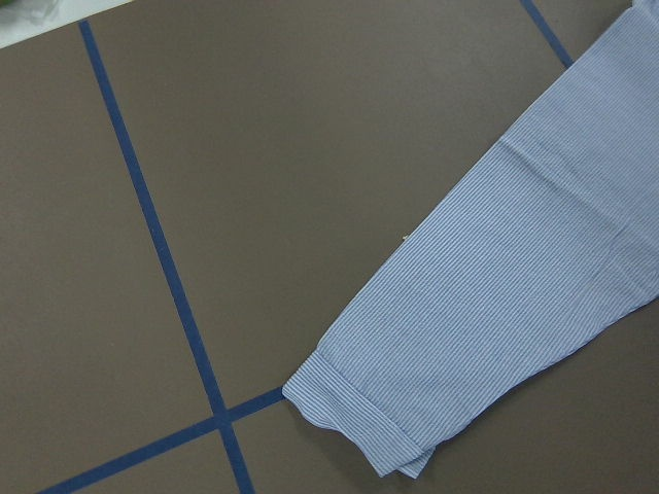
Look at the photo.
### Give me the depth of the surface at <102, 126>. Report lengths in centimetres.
41.0 centimetres.

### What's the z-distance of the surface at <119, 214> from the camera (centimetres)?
39.0 centimetres.

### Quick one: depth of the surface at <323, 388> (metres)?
0.353 metres.

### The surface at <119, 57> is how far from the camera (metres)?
0.427 metres.

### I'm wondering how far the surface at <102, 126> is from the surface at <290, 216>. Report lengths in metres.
0.182 metres.

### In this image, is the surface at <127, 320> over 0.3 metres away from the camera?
Yes.

